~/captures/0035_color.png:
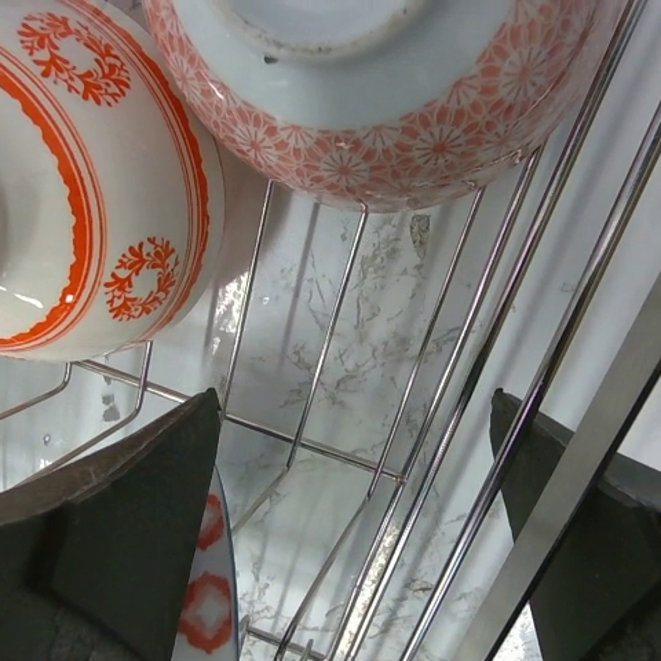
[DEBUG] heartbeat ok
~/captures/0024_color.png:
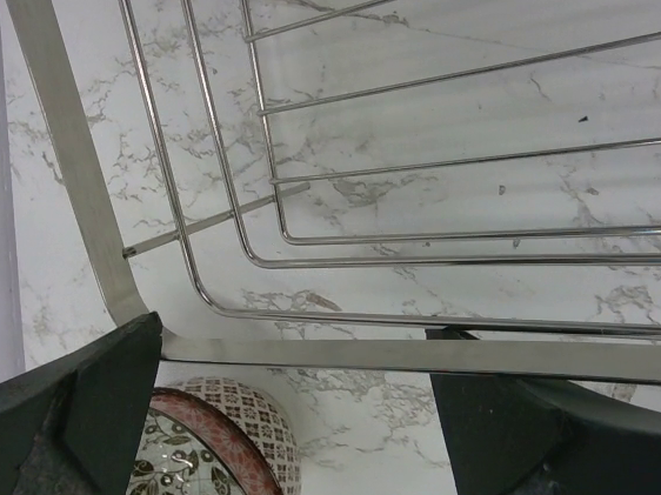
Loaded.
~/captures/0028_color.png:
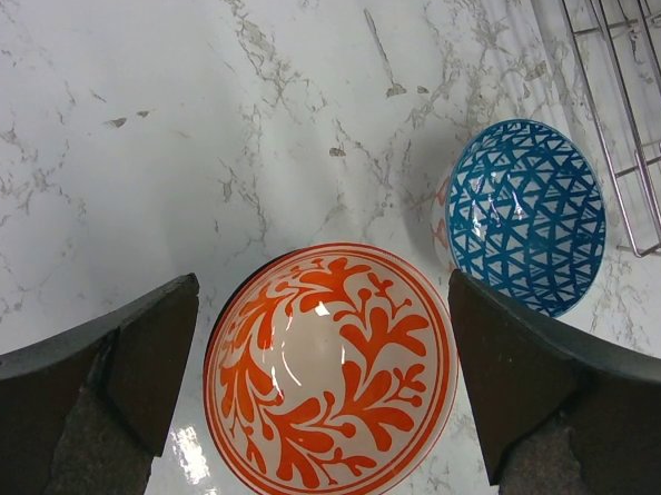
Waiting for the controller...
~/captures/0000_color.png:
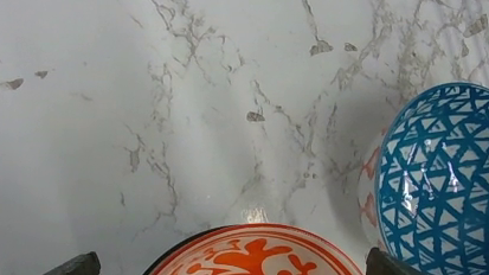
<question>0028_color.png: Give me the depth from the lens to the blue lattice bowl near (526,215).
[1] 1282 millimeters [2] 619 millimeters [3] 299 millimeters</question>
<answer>3</answer>
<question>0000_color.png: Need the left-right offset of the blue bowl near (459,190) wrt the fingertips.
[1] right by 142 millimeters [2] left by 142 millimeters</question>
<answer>1</answer>
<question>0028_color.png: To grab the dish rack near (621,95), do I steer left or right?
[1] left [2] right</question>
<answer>2</answer>
